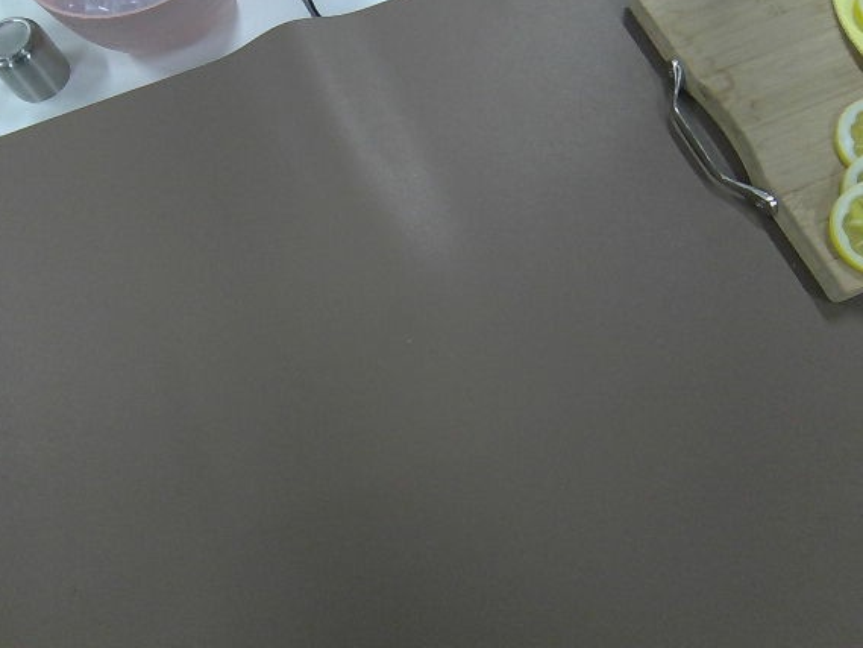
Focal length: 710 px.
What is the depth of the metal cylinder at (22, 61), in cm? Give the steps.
Actual size ≈ 5.5 cm
Endpoints: (3, 81), (47, 37)
Size in the image = √((47 − 3)² + (81 − 37)²) = 62 px
Depth = focal length × actual size ÷ size in the image = 710 × 5.5 ÷ 62 = 63.0 cm
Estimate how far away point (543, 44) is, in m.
0.48
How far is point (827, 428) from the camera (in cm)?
36.8
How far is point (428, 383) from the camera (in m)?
0.40
